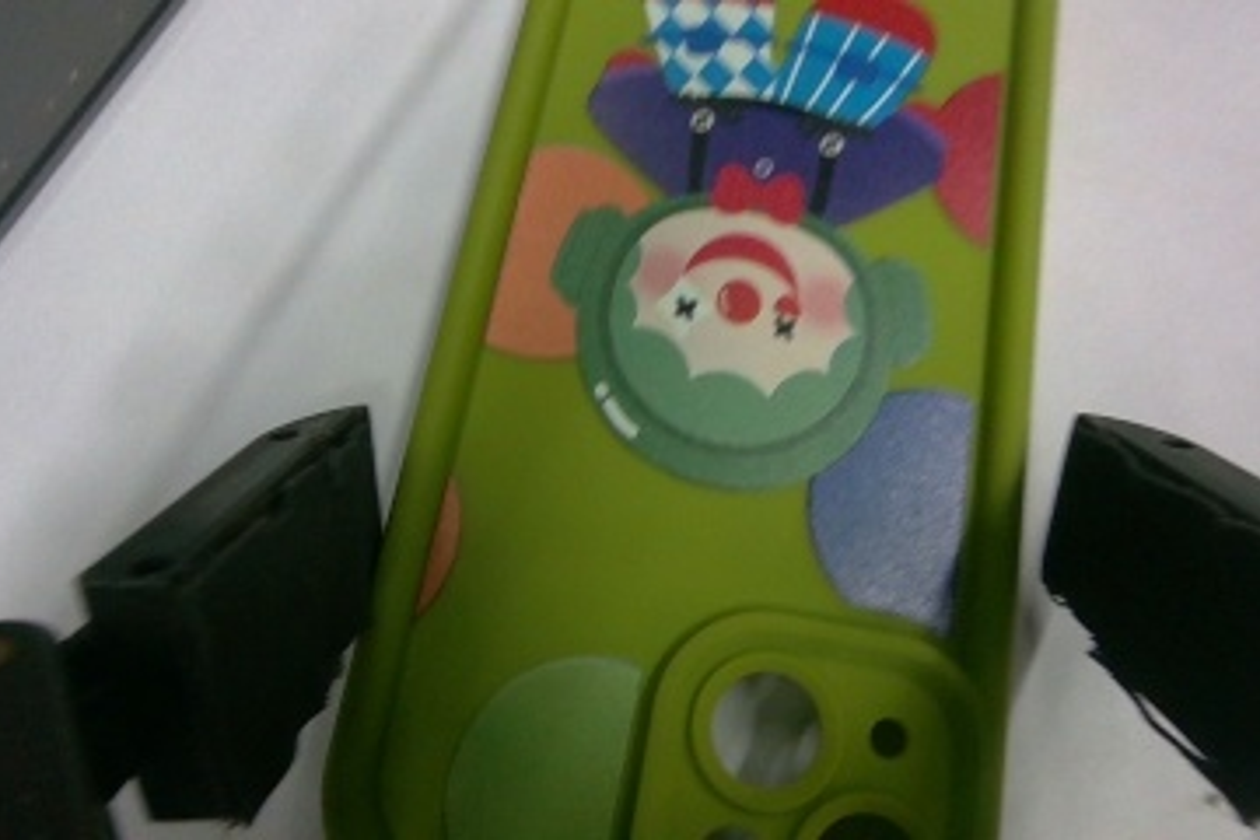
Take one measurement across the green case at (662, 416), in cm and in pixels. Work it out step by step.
Actual size ≈ 7.4 cm
Opposite edges: (424, 401), (1022, 439)
Apparent size = sqrt((1022 - 424)^2 + (439 - 401)^2) = 599 px
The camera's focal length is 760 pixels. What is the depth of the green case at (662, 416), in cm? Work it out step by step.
Distance = focal length * actual size / apparent size = 760 * 7.4 / 599 = 9.4 cm
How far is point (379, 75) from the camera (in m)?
0.12
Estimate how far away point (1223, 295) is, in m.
0.11
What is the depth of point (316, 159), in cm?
11.4
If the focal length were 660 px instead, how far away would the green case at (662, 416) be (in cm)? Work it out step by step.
Distance = focal length * actual size / apparent size = 660 * 7.4 / 599 = 8.2 cm
